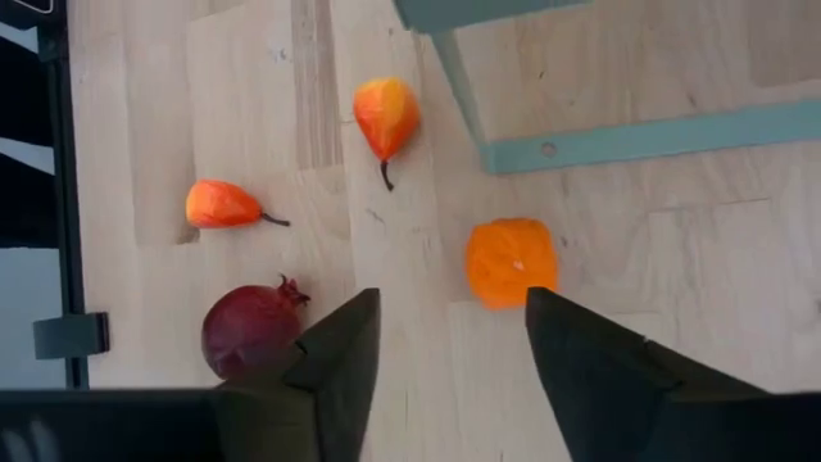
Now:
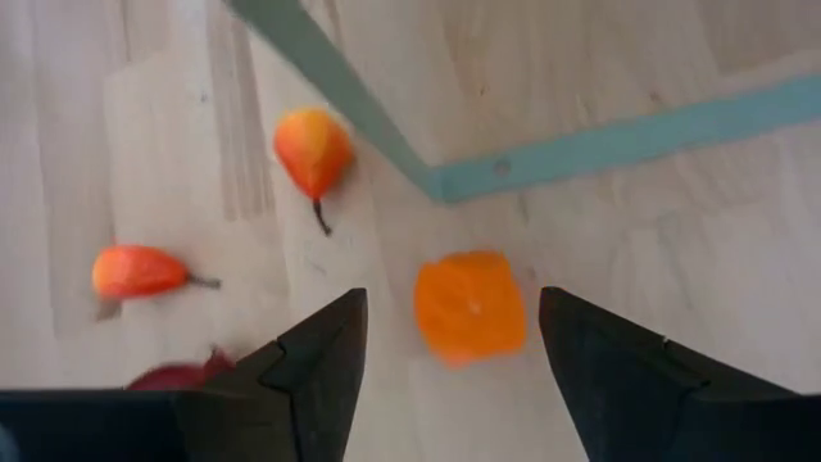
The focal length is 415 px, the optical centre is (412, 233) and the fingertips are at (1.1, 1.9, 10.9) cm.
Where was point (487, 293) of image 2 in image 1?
[529, 254]
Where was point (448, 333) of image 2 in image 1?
[495, 283]
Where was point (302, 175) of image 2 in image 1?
[376, 138]
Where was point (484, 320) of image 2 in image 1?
[526, 275]
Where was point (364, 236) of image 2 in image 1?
[423, 195]
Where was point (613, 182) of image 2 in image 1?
[645, 171]
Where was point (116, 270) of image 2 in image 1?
[205, 202]
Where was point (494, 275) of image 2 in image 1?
[536, 240]
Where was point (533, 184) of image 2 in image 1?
[574, 166]
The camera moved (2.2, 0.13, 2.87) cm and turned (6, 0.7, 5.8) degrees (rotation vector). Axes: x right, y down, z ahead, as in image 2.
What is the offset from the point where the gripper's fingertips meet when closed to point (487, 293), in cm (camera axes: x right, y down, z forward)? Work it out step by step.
Match in image 1: (529, 254)
Lens distortion: small
Corrected for the turn = (529, 254) rotated by (-6, -0.7, -5.8) degrees = (528, 286)
Disparity in x = 528 - 487 = 41 px
Pixels from centre = 528 - 412 = 116 px
Depth = (focal length * move right - pixels from centre * move ahead) / disparity = (415 * 2.2 - 116 * 2.87) / 41 = (913 - 332.92) / 41 = 580.08 / 41 = 14.1 cm
Right of the camera = (x - centre x) * depth / focal length = (487 - 412) * 14.1 / 415 = 2.5 cm
Down from the camera = (y - centre y) * depth / focal length = (293 - 233) * 14.1 / 415 = 2.0 cm
From the fingertips = (right, down, depth) - fingertips = (2.5, 2.0, 14.1) - (1.1, 1.9, 10.9) = (1.4, 0.1, 3.2) cm
Between the fingers? no
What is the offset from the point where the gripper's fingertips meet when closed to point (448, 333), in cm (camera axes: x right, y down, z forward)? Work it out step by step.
Match in image 1: (495, 283)
Lens distortion: small
Corrected for the turn = (495, 283) rotated by (-6, -0.7, -5.8) degrees = (498, 319)
Disparity in x = 498 - 448 = 50 px
Pixels from centre = 498 - 412 = 86 px
Depth = (focal length * move right - pixels from centre * move ahead) / disparity = (415 * 2.2 - 86 * 2.87) / 50 = (913 - 246.82) / 50 = 666.18 / 50 = 13.3 cm
Right of the camera = (x - centre x) * depth / focal length = (448 - 412) * 13.3 / 415 = 1.2 cm
Down from the camera = (y - centre y) * depth / focal length = (333 - 233) * 13.3 / 415 = 3.2 cm
From the fingertips = (right, down, depth) - fingertips = (1.2, 3.2, 13.3) - (1.1, 1.9, 10.9) = (0.1, 1.3, 2.4) cm
Between the fingers? no
